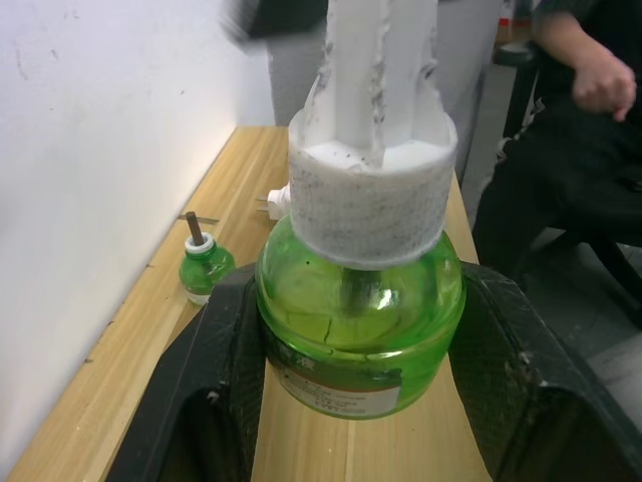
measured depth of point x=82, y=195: 0.281 m
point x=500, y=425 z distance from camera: 0.065 m
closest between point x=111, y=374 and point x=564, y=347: Point x=564, y=347
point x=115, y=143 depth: 0.314 m
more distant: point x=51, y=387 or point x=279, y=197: Point x=279, y=197
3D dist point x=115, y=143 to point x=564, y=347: 0.338 m
